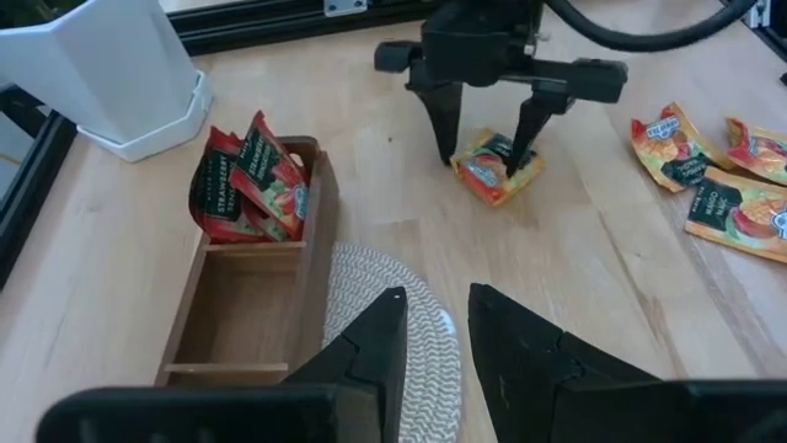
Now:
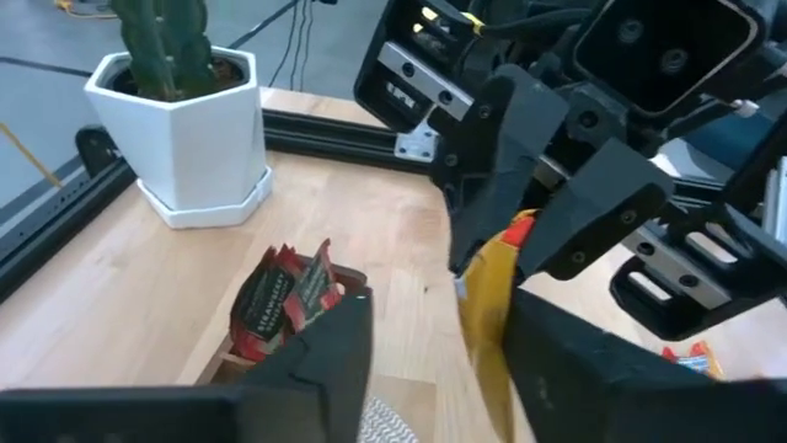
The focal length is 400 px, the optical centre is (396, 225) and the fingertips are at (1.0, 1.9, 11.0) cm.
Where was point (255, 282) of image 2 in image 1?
[203, 172]
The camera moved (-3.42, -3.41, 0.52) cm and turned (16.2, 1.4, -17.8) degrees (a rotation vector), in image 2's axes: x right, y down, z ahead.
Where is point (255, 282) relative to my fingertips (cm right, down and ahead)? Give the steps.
In image 1: (203, 172)
Lens distortion: small
Corrected for the turn = (203, 172) rotated by (-16.2, -1.4, 17.8) degrees = (203, 226)
Parallax in y = 226 - 282 = -56 px
Pixels from centre = 226 - 225 = 1 px
Depth = (focal length · move down - pixels from centre · move ahead) / parallax = (400 · (-3.41) - 1 · 0.52) / (-56) = (-1364 - 0.52) / (-56) = -1364.52 / (-56) = 24.4 cm
Right of the camera = (x - centre x) · depth / focal length = (255 - 396) · 24.4 / 400 = -8.6 cm
Down from the camera = (y - centre y) · depth / focal length = (282 - 225) · 24.4 / 400 = 3.5 cm
From the fingertips = (right, down, depth) - fingertips = (-8.6, 3.5, 24.4) - (1.0, 1.9, 11.0) = (-9.6, 1.6, 13.4) cm
Between the fingers? no
